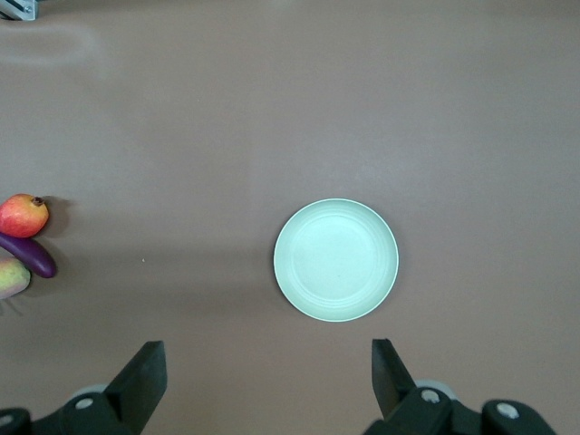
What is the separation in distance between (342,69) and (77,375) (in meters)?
0.782

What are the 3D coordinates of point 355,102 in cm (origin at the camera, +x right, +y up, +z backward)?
(11.6, 21.3, -64.3)

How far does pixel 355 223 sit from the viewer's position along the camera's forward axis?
648 mm

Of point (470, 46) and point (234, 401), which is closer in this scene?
point (470, 46)

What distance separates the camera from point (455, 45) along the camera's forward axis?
0.631 metres

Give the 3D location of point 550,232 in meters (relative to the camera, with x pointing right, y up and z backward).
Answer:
(0.477, -0.025, -0.641)

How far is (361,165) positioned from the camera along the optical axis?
64.8cm

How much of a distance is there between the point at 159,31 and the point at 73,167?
1.001 ft

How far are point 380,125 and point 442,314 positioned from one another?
14.61 inches

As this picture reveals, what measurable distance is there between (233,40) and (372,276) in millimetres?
508

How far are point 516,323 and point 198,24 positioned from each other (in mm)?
815

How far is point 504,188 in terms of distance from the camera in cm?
64.0

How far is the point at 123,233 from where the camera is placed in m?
0.671

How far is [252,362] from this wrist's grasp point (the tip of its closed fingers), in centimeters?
55.8

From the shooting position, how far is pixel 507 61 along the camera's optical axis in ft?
2.063

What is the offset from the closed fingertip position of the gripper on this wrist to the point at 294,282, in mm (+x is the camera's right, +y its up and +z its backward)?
(16, -58, -488)

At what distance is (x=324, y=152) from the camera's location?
649mm

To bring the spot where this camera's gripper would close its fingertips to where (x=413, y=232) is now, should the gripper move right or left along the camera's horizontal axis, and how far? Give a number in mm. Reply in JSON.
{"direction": "right", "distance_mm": 236}

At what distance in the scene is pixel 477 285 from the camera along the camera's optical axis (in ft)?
2.136

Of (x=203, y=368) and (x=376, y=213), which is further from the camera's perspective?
(x=203, y=368)

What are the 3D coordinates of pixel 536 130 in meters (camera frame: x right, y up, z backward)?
(0.445, 0.160, -0.633)

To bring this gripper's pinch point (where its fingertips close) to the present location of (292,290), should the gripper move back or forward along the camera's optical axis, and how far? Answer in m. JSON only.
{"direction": "forward", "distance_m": 0.485}

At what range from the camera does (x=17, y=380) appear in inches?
27.24

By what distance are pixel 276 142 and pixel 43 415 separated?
71.0cm
